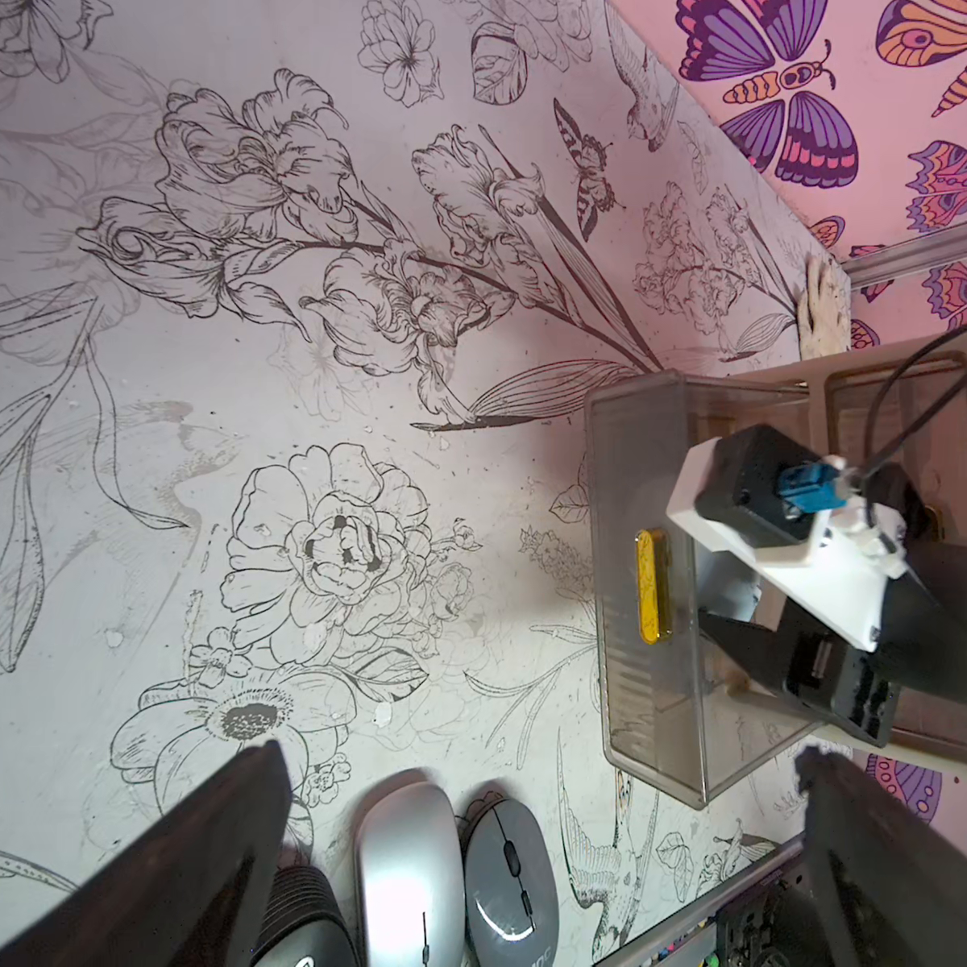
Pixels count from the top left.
How far are the pincers' tips from the glossy dark grey oval mouse @ x=508, y=874? In cm, please.
Answer:
Close to 27.0 centimeters.
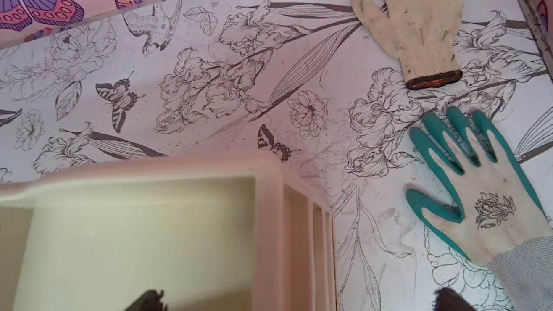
How far are the pincers' tips from the teal glove? In cm, please.
Answer:
Close to 29.5 centimeters.
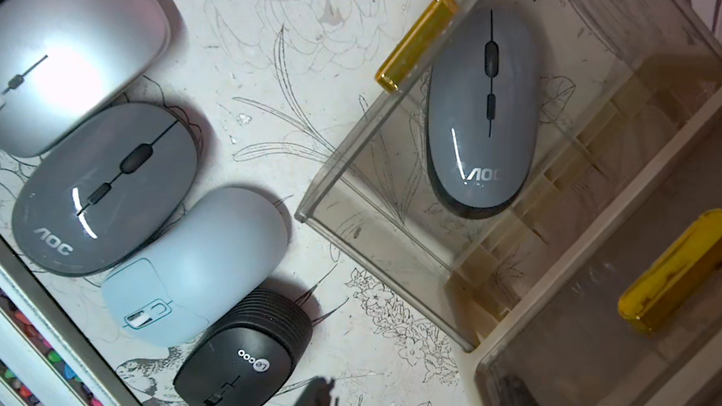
How far are the pincers' tips from the black mouse @ x=240, y=364? In cm, please.
Answer:
Close to 19.9 centimeters.
